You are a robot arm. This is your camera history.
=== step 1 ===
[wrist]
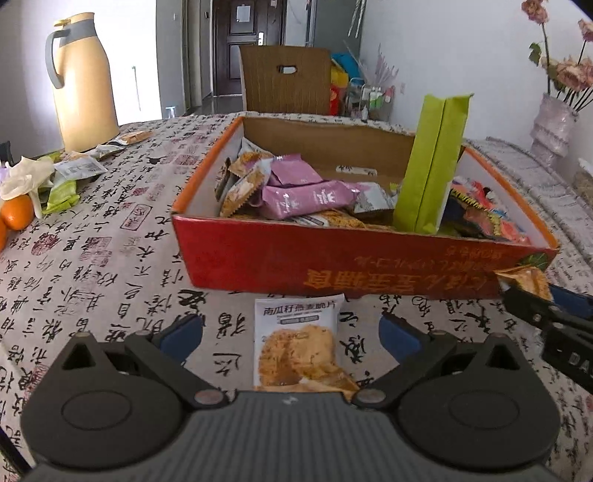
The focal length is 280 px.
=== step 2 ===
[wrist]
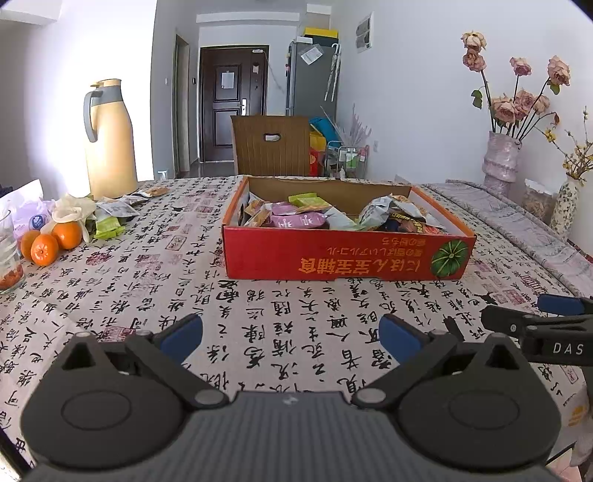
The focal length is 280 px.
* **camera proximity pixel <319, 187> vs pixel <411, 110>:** pixel <319, 187>
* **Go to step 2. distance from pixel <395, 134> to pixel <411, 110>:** 250 millimetres
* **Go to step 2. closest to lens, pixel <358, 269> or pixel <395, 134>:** pixel <358, 269>
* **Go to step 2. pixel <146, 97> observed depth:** 2144 millimetres
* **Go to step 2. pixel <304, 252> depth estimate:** 308 millimetres
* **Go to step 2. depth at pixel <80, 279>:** 295 millimetres
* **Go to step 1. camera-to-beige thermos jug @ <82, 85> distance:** 349 millimetres
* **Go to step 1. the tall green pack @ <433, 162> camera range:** 195 millimetres
